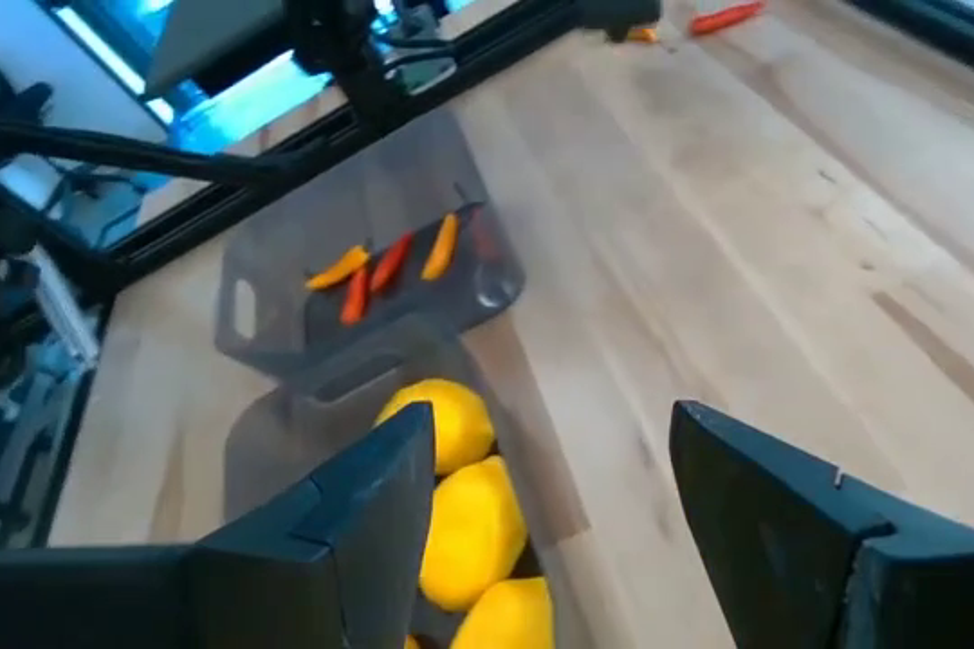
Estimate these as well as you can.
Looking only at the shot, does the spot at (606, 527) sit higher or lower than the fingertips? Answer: The spot at (606, 527) is lower in the shot.
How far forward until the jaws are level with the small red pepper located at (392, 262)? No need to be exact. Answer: The small red pepper located at (392, 262) is 35 centimeters ahead.
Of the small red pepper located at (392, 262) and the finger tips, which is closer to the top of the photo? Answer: The small red pepper located at (392, 262) is closer to the top edge than the finger tips.
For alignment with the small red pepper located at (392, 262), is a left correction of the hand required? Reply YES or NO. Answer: YES
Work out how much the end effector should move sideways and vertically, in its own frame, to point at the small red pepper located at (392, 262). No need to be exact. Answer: In gripper coordinates, pointing the fingers straight at the small red pepper located at (392, 262) calls for a shift of 10 centimeters left and 6 centimeters down.
